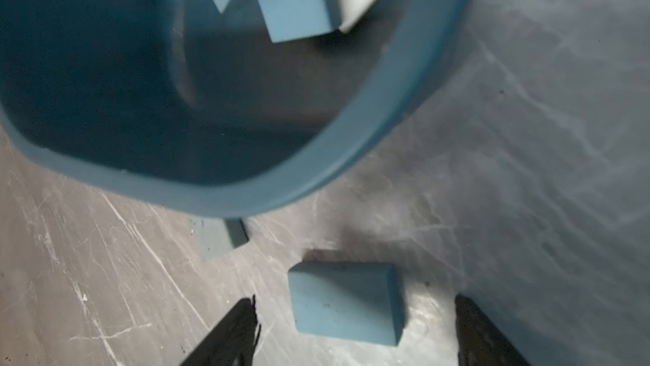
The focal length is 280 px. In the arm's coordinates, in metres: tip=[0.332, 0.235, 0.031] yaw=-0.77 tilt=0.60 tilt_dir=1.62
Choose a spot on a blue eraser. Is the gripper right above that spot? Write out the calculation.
Blue eraser: at (346, 302)
Where the gripper would land: (367, 301)
Offset right in the image ≈ -0.009 m
Offset up in the image ≈ -0.003 m
Image right, in the arm's axes = (cos(yaw), sin(yaw)) = (cos(-0.77), sin(-0.77)) = (0.718, -0.696)
Image up, in the arm's axes = (-sin(yaw), cos(yaw)) = (0.696, 0.718)
Move = offset right · image right + offset up · image up = -0.009 · (0.718, -0.696) + (-0.003) · (0.696, 0.718) = (-0.009, 0.004) m
Target = tip + move = (0.332, 0.235) + (-0.009, 0.004) = (0.323, 0.239) m
Distance to move = √((-0.009)² + 0.004²) = 0.010 m
Lined up (within 0.02 m)? 0.010 < 0.02, so yes
